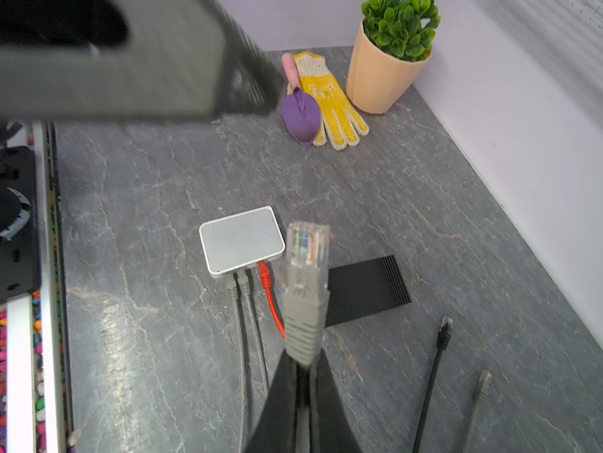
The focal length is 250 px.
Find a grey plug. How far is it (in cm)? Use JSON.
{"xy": [306, 255], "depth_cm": 7.5}
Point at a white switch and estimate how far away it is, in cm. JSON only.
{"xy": [241, 239], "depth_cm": 34.3}
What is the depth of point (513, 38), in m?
0.447
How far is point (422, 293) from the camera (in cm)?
38.8
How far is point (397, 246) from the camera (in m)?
0.414
